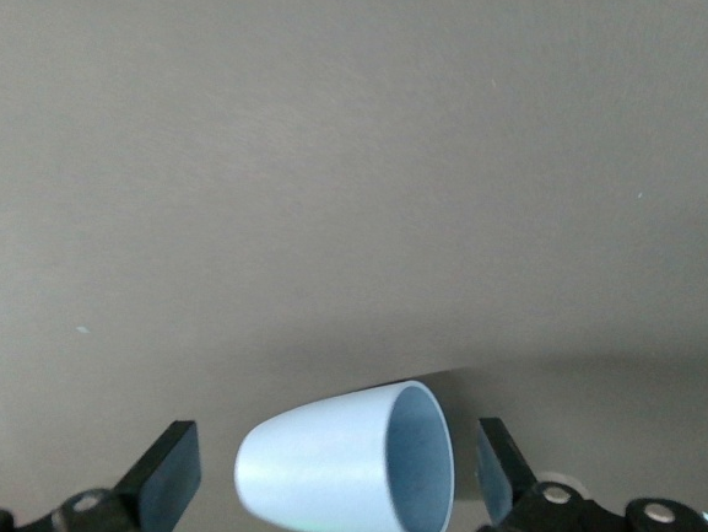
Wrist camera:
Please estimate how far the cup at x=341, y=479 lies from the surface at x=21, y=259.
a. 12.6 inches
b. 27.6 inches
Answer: a.
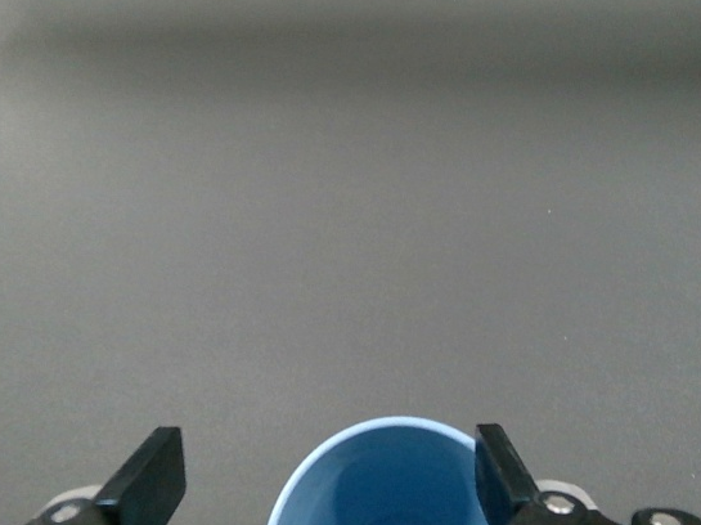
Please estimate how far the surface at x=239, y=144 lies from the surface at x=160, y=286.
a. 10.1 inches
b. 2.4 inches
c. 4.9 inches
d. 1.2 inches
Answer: c.
